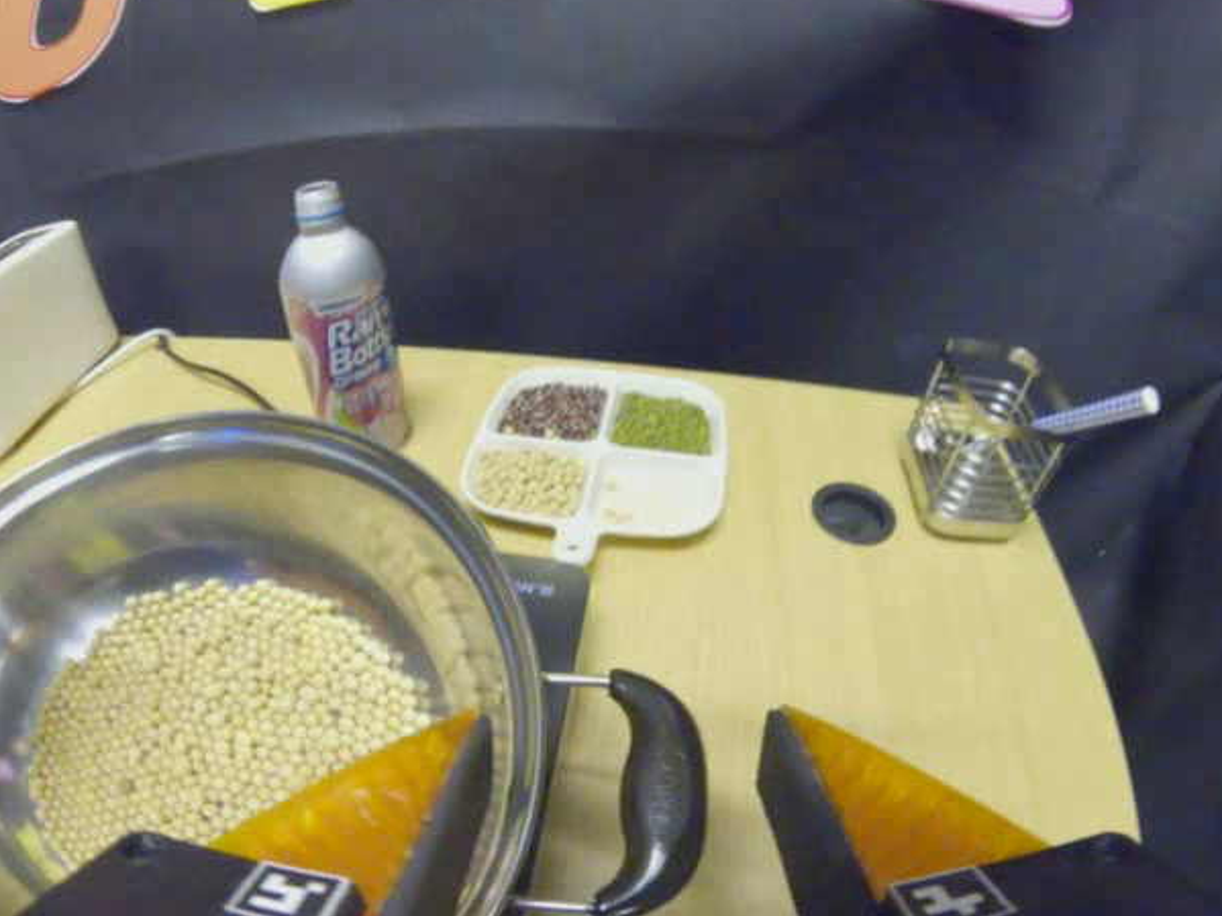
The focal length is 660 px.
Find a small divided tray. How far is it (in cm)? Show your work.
Pixel: (647, 486)
Edge pixels: (466, 453), (724, 480)
Span in pixels = sqrt((724 - 466)^2 + (480 - 453)^2) = 259 px
Real span ≈ 16.2 cm
Depth = focal length * real span / span in pixels = 660 * 16.2 / 259 = 41.3 cm
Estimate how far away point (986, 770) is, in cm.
24.6
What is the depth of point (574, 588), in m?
0.282
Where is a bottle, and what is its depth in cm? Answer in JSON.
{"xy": [331, 268], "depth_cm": 32.5}
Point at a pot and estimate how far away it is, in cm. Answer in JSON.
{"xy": [239, 496], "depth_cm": 23.7}
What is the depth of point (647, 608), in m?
0.324
